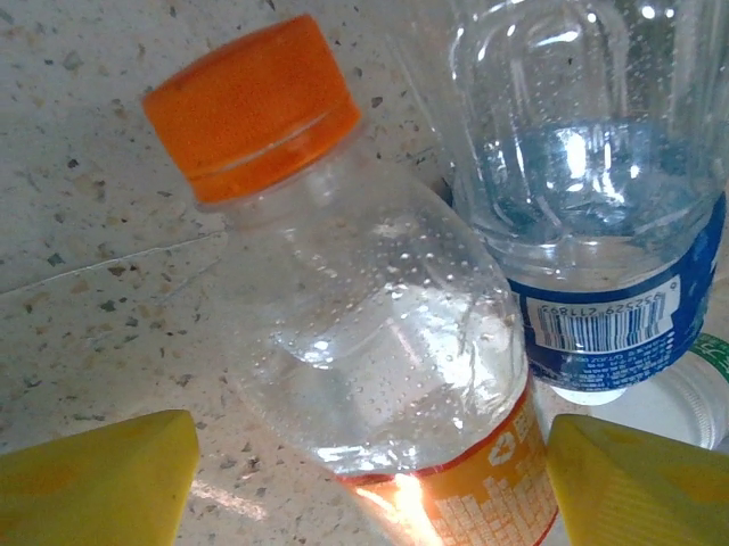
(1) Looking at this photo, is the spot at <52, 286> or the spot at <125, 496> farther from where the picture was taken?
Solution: The spot at <52, 286>.
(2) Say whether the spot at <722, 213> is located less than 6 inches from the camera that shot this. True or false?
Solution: True.
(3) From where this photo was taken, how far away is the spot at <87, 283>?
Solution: 3.7 inches.
